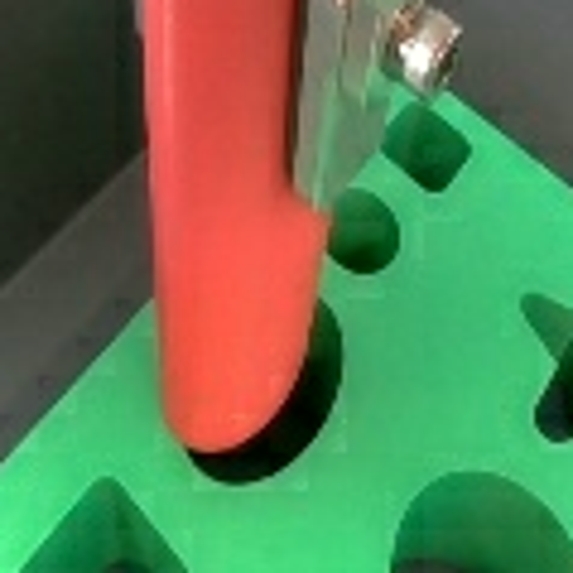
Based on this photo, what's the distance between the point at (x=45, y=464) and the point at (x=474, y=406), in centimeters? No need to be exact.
12 cm
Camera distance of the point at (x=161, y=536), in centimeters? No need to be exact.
19 cm
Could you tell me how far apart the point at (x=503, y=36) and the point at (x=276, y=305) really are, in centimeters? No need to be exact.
18 cm
